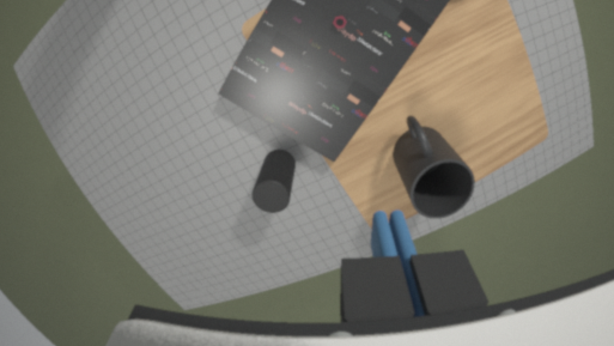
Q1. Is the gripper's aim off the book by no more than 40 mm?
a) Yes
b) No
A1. a)

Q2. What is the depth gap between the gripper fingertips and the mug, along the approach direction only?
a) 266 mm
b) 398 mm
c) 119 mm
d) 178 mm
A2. a)

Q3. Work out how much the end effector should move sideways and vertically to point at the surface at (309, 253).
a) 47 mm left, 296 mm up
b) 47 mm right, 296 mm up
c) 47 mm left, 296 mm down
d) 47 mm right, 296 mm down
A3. c)

